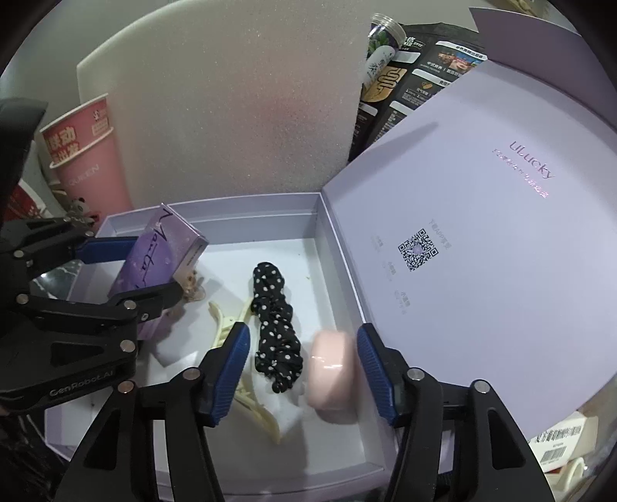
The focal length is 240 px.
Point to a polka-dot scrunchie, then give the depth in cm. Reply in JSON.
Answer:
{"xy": [274, 321], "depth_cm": 16.1}

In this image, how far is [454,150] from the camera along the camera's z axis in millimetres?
116

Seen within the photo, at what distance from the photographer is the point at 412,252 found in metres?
0.120

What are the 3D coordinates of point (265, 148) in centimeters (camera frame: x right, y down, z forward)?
(-3.3, -9.7, 18.3)

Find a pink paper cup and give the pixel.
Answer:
[93, 155]

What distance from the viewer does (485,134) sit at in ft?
0.327

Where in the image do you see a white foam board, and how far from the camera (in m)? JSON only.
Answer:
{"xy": [231, 108], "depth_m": 0.156}

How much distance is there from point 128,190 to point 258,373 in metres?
0.259

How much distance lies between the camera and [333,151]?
0.183 metres

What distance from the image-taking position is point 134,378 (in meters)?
0.138

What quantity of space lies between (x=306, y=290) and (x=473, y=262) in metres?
0.141

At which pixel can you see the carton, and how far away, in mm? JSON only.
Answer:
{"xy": [154, 263], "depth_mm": 139}

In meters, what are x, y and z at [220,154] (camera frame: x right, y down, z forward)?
(-0.075, -0.098, 0.188)

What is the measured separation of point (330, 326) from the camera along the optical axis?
0.605 ft

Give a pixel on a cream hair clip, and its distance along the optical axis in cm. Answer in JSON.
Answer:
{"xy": [262, 418], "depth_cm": 13.1}

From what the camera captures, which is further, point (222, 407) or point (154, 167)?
point (154, 167)

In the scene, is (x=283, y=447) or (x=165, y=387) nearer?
(x=165, y=387)

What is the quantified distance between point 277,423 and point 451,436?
0.110m

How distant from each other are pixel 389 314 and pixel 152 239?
0.161 m

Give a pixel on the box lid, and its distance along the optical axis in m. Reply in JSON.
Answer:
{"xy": [482, 251], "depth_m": 0.089}

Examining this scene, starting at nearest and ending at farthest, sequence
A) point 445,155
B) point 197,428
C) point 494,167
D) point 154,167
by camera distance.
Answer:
point 197,428 < point 494,167 < point 445,155 < point 154,167

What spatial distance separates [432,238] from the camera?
0.113 m

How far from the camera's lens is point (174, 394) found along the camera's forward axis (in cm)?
6.1
